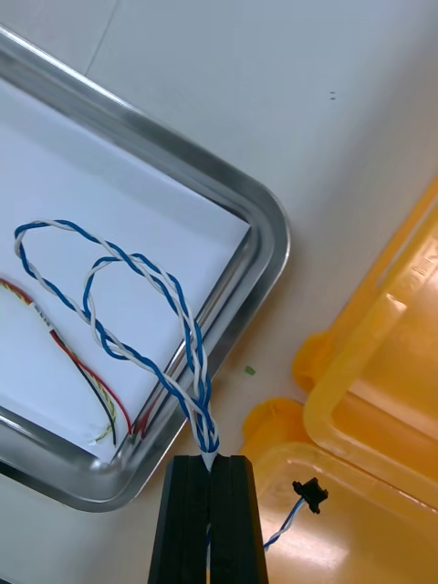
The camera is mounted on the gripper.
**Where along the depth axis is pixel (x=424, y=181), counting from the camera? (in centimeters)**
23.3 centimeters

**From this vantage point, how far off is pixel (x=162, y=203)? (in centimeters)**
23.6 centimeters

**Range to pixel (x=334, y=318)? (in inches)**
10.0 inches

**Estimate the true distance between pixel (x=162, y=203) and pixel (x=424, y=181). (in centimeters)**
17.2 centimeters

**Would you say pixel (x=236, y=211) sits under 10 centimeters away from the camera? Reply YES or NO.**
NO

